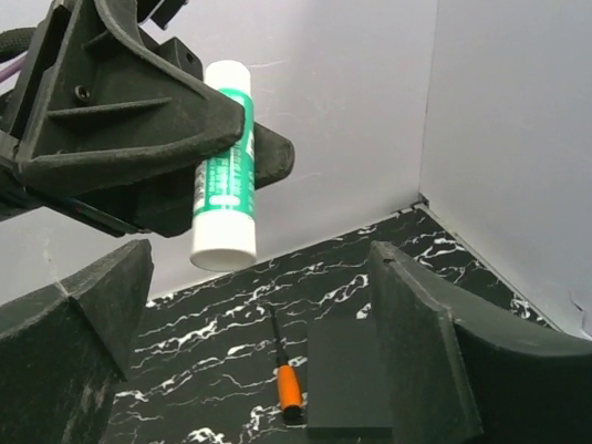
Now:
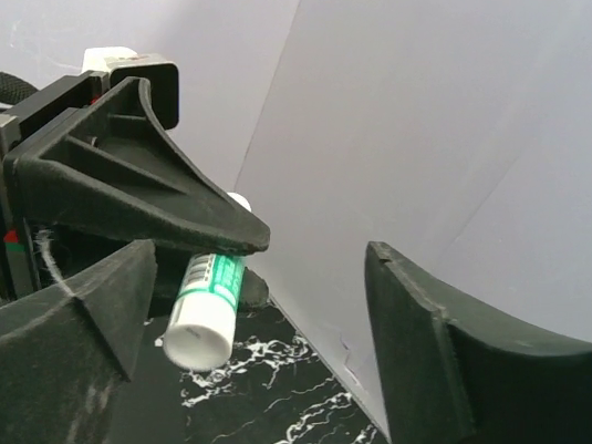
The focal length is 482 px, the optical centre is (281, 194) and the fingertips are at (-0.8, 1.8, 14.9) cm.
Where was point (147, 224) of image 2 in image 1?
[135, 164]
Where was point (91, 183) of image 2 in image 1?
[74, 158]
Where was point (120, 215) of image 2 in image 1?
[112, 169]
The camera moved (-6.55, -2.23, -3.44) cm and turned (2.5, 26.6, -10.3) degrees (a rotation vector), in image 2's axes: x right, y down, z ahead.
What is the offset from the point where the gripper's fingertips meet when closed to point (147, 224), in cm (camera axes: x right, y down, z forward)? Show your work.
In image 1: (135, 164)
Lens distortion: small
With the camera's turn undone = (135, 164) rotated by (-2.5, -26.6, 10.3) degrees = (-163, 121)
Shift in x = -163 - 147 = -310 px
Pixels from centre = -163 - 281 = -444 px
Depth = (focal length × move right - pixels from centre × move ahead) / shift = (482 × (-6.55) - (-444) × (-3.44)) / (-310) = (-3157.1 - 1527.36) / (-310) = -4684.46 / (-310) = 15.1 cm
Right of the camera = (x - centre x) × depth / focal length = (147 - 281) × 15.1 / 482 = -4.2 cm
Down from the camera = (y - centre y) × depth / focal length = (224 - 194) × 15.1 / 482 = 0.9 cm
Offset = (right, down, depth) - fingertips = (-4.2, 0.9, 15.1) - (-0.8, 1.8, 14.9) = (-3.4, -0.9, 0.2) cm
Is that point where the fingertips would close? maybe
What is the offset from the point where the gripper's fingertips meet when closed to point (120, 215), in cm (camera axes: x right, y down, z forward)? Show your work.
In image 1: (112, 169)
Lens distortion: small
With the camera's turn undone = (112, 169) rotated by (-2.5, -26.6, 10.3) degrees = (-205, 120)
Shift in x = -205 - 120 = -325 px
Pixels from centre = -205 - 281 = -486 px
Depth = (focal length × move right - pixels from centre × move ahead) / shift = (482 × (-6.55) - (-486) × (-3.44)) / (-325) = (-3157.1 - 1671.84) / (-325) = -4828.94 / (-325) = 14.9 cm
Right of the camera = (x - centre x) × depth / focal length = (120 - 281) × 14.9 / 482 = -5.0 cm
Down from the camera = (y - centre y) × depth / focal length = (215 - 194) × 14.9 / 482 = 0.6 cm
Offset = (right, down, depth) - fingertips = (-5.0, 0.6, 14.9) - (-0.8, 1.8, 14.9) = (-4.2, -1.2, 0.0) cm
Is that point where the fingertips would close? maybe
